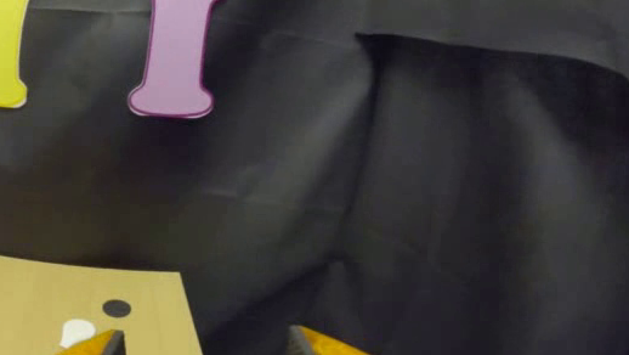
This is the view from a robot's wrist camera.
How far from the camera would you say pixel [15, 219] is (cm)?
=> 61.9 centimeters
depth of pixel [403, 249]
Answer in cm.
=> 80.9 centimeters
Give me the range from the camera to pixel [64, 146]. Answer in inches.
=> 24.8 inches
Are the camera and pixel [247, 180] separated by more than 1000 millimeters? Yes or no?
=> no
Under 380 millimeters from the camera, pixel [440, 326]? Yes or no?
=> no
